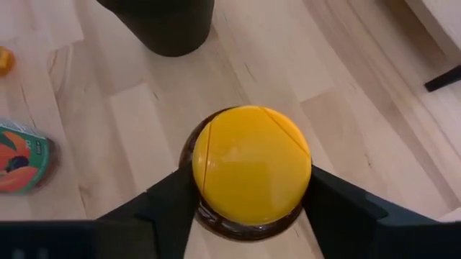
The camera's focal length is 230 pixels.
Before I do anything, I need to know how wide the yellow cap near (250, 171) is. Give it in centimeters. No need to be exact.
5 centimeters
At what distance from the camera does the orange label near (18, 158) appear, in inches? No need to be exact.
7 inches
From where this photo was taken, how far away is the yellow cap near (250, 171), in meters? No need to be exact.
0.09 meters
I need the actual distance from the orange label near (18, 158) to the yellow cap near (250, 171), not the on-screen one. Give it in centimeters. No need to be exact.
20 centimeters
